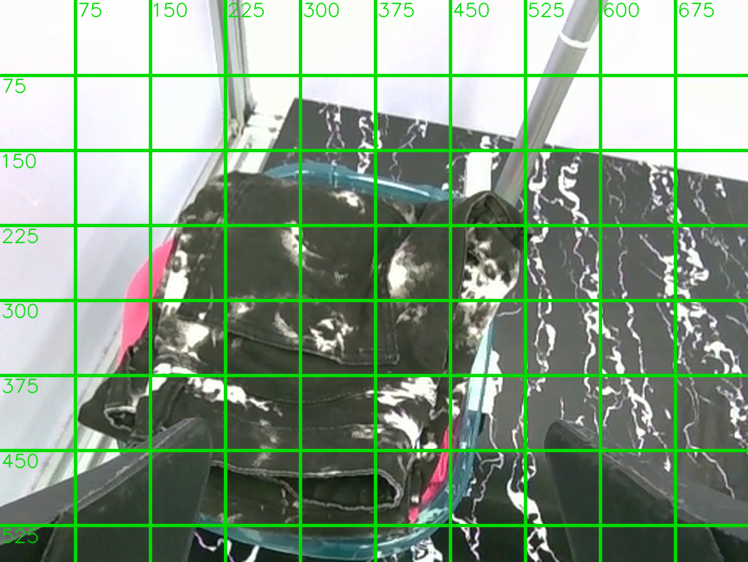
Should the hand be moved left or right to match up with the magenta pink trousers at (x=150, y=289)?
Left.

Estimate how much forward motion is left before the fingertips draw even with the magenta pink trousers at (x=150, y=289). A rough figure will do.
24 cm.

